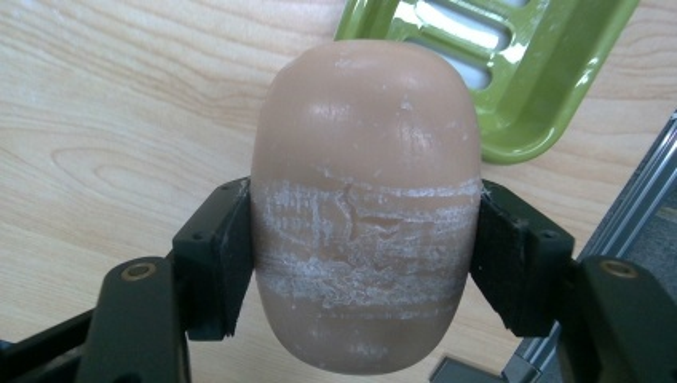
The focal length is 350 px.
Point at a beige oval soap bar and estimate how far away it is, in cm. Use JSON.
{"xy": [364, 168], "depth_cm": 7.0}
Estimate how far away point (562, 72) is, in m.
0.130
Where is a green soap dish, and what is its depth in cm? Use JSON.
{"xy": [526, 47], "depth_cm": 14.3}
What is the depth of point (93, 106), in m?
0.164
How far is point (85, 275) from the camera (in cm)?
19.4
